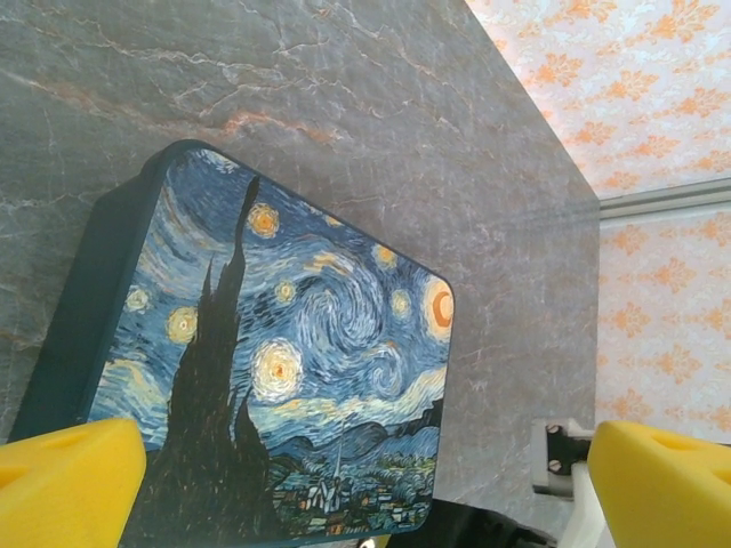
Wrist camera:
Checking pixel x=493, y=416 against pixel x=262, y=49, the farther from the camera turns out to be pixel x=493, y=416.
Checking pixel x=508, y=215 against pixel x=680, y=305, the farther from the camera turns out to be pixel x=680, y=305.
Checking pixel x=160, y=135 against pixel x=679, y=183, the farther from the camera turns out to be pixel x=679, y=183.
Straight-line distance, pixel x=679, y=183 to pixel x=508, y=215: forty-two centimetres.
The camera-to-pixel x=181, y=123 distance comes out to twenty-two centimetres.
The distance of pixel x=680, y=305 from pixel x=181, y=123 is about seventy-six centimetres.
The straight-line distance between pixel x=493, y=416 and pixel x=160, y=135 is thirty-seven centimetres.
